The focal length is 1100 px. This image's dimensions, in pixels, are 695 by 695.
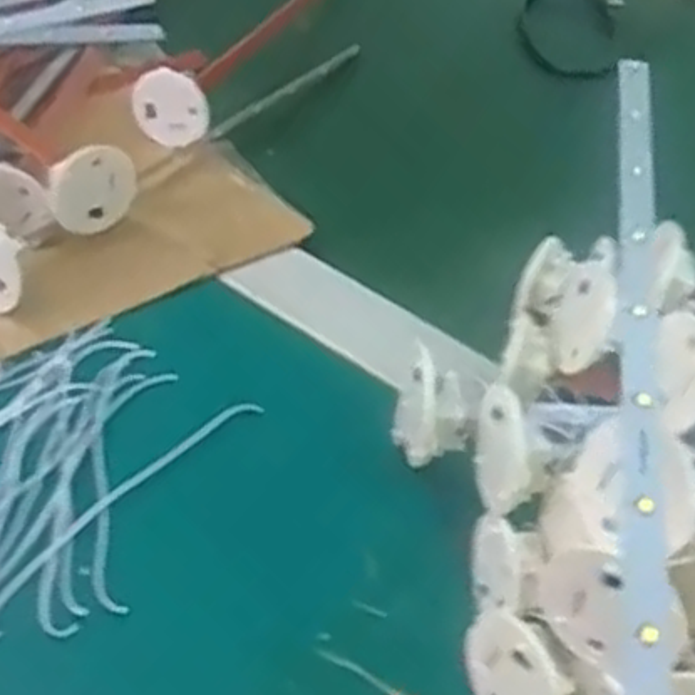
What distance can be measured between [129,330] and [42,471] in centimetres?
7.8

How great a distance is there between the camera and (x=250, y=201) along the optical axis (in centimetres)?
49.5

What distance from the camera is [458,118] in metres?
0.624

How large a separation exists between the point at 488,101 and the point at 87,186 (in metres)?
0.275

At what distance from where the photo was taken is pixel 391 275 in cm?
56.4

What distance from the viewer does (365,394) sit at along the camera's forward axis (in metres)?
0.416

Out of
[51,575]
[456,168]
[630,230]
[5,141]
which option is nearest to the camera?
[630,230]

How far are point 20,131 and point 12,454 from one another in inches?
8.14

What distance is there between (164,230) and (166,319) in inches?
2.07

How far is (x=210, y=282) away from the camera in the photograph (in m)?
0.466

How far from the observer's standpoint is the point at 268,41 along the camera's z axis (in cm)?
62.8

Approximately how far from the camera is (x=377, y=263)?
0.563 m

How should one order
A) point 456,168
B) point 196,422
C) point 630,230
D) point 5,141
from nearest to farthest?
point 630,230 < point 196,422 < point 5,141 < point 456,168

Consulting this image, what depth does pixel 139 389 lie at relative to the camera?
16.52 inches

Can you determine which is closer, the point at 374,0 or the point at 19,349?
the point at 19,349

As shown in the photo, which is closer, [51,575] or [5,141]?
[51,575]

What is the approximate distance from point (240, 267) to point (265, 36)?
0.213 m

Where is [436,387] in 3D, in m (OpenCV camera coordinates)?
(0.028, 0.013, 0.343)

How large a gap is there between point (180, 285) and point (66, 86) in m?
0.168

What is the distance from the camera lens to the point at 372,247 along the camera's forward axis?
1.849ft

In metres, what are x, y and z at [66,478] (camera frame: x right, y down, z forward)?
(-0.098, 0.046, 0.385)

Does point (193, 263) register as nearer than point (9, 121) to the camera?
Yes

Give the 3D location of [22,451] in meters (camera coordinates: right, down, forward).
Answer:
(-0.115, 0.037, 0.392)
